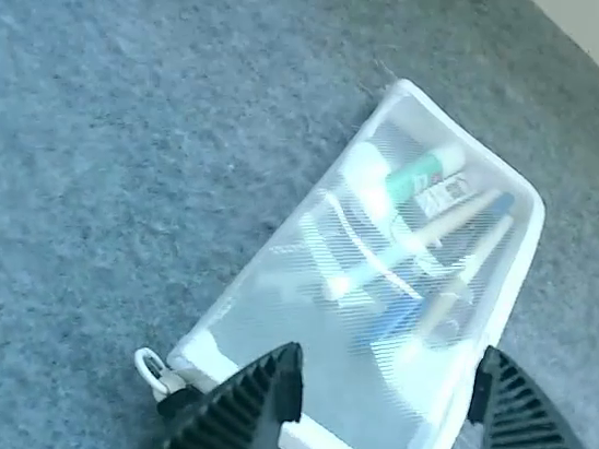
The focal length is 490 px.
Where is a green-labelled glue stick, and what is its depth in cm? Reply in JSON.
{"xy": [443, 161], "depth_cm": 30.1}
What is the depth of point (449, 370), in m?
0.245
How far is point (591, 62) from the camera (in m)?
0.398
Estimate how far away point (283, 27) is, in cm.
30.6
